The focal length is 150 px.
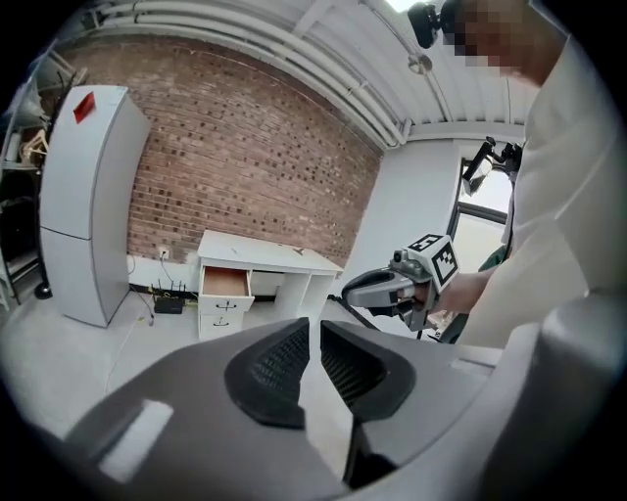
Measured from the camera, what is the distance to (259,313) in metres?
1.485

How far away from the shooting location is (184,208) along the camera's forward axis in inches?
40.87

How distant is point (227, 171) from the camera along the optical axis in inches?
44.65

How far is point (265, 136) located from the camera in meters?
1.188

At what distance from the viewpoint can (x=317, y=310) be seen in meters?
1.578

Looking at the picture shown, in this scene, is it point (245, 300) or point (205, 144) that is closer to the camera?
point (245, 300)

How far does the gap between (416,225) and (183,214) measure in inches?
99.60

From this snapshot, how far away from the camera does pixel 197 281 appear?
1.256 metres

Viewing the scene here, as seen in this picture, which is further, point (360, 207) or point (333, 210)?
point (360, 207)

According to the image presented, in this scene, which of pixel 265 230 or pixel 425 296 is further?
pixel 265 230

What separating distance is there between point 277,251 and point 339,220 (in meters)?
1.062

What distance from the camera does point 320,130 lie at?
1.434m

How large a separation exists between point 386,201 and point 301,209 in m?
1.285

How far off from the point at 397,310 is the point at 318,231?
1.707 meters

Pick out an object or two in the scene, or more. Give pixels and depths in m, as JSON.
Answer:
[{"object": "desk", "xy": [265, 257], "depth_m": 1.059}]

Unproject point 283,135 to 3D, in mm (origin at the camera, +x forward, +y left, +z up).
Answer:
(1264, 308, 1159)

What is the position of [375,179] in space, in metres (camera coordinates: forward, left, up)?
(2.136, -0.986, 1.123)

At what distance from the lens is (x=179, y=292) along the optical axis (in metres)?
1.151
